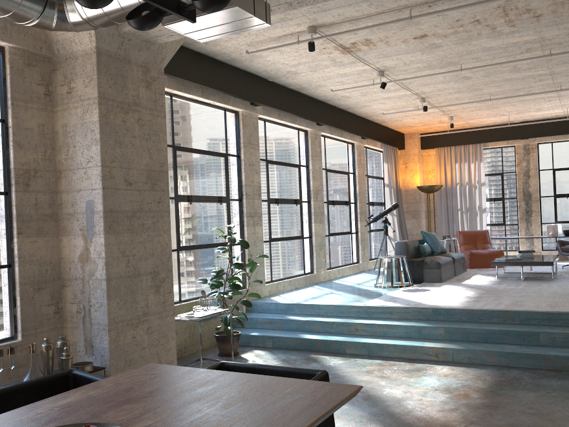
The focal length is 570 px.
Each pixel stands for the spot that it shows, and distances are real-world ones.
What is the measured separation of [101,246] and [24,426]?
9.40 feet

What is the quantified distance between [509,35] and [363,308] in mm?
3740

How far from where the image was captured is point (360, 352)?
647 centimetres

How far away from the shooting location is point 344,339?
21.7ft

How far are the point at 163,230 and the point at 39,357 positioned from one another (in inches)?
63.6

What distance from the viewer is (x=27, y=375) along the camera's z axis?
4.37m

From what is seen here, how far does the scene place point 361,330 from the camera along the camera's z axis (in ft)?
22.4

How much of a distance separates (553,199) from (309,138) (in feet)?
22.1

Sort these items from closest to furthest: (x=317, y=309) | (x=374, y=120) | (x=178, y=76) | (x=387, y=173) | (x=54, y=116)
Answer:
(x=54, y=116) → (x=178, y=76) → (x=317, y=309) → (x=374, y=120) → (x=387, y=173)

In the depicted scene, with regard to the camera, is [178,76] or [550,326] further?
[178,76]

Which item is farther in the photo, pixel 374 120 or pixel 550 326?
pixel 374 120

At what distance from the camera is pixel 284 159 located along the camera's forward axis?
9.40 metres

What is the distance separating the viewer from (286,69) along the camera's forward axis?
8005 millimetres

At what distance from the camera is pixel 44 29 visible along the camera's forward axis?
184 inches

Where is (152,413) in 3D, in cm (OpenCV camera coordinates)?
(-55, 83, 236)

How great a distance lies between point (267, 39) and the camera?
6.65 meters

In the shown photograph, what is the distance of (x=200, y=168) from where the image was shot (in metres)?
7.38

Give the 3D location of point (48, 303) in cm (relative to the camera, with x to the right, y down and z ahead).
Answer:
(-214, 82, 512)

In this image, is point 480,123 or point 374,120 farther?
point 480,123

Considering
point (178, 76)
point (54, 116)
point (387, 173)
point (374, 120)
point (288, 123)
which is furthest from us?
point (387, 173)

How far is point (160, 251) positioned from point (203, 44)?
2.62 m

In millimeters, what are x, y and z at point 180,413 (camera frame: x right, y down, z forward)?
(-431, 829, 2355)

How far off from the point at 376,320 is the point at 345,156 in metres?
5.40
